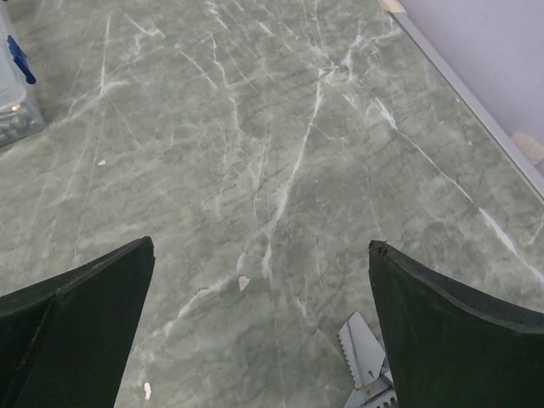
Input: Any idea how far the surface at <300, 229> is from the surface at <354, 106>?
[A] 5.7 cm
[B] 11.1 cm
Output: [B]
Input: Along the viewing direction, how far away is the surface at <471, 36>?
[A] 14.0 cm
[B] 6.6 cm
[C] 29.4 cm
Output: [C]
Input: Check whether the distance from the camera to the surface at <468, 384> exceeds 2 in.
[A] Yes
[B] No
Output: [A]
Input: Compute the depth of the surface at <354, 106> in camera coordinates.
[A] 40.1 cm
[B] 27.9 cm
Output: [B]
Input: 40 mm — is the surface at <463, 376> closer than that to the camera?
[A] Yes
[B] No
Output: [B]
